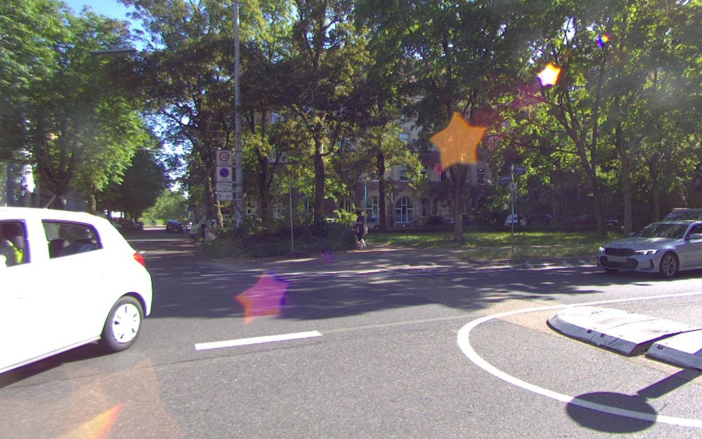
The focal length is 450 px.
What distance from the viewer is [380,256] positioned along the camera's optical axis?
1550 centimetres

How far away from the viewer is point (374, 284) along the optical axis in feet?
30.3

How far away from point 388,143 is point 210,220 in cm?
1657

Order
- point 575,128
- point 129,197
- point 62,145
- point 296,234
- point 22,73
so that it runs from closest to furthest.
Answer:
point 22,73 → point 296,234 → point 575,128 → point 62,145 → point 129,197

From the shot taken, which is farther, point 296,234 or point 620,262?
point 296,234

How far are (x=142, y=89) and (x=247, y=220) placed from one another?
7.23m

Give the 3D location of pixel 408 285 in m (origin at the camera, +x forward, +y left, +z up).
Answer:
(9.02, -1.18, -1.27)

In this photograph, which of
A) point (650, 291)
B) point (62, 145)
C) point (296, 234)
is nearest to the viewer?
point (650, 291)

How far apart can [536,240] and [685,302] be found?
15.3 m

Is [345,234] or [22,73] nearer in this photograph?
[22,73]

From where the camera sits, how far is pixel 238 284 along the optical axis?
939cm

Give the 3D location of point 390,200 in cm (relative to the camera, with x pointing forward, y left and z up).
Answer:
(5076, -454, 207)

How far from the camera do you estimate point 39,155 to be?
92.9ft

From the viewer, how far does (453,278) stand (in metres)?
10.2

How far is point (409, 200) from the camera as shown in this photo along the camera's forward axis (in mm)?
52062

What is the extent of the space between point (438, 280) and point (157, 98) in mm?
19252

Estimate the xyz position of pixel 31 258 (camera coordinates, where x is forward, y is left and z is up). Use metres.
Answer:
(4.10, 2.75, -0.32)

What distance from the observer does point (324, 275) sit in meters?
10.7

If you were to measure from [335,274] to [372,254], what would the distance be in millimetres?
4909

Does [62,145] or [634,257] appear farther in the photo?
[62,145]

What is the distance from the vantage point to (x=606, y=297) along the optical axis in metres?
7.44

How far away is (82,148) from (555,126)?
106 ft

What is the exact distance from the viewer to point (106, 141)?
115 ft
